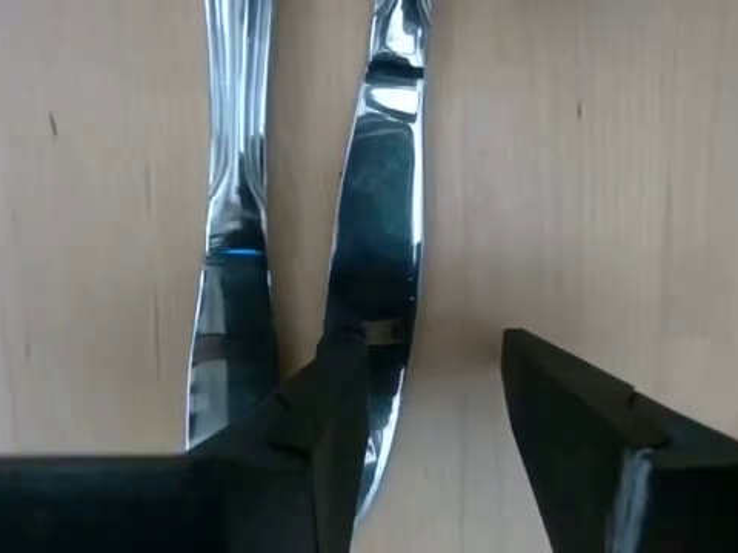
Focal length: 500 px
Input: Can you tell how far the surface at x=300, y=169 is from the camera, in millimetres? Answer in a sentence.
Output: The camera sees the surface at x=300, y=169 at a depth of 97 millimetres.
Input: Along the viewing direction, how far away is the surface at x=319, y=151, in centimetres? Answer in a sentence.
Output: The surface at x=319, y=151 has a depth from the camera of 9.6 centimetres.
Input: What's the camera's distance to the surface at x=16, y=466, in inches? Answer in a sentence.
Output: Measured from the camera, the surface at x=16, y=466 is 1.4 inches away.
